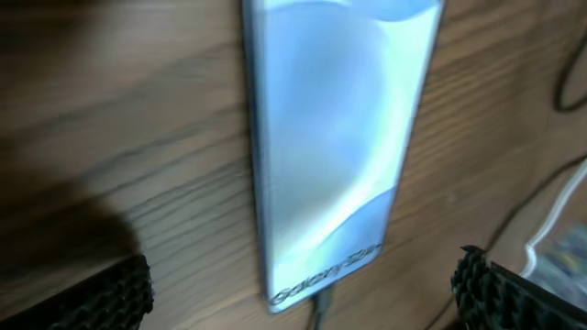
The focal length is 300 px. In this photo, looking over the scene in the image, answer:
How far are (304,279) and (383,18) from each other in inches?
4.73

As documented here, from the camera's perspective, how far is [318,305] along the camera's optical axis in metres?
0.182

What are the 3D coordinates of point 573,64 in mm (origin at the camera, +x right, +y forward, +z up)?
(210, 222, 76)

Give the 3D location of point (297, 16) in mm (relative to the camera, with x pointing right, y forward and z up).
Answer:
(1, 81, 40)

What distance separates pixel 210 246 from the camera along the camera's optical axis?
116 mm

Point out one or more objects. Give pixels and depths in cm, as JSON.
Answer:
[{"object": "phone", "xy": [339, 137], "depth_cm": 11.3}]

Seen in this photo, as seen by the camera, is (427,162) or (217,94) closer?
(217,94)

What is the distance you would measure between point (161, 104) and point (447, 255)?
294 millimetres

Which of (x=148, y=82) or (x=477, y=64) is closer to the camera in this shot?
(x=148, y=82)

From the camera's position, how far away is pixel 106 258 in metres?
0.095

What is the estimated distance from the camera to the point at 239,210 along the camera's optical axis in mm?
115

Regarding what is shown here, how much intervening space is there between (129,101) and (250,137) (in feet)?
0.124

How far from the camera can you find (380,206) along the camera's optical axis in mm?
153

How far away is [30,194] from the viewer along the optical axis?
7.5 centimetres

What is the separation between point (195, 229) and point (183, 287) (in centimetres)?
2.9

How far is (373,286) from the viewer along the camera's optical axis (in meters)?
0.226

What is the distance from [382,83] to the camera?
0.111 metres
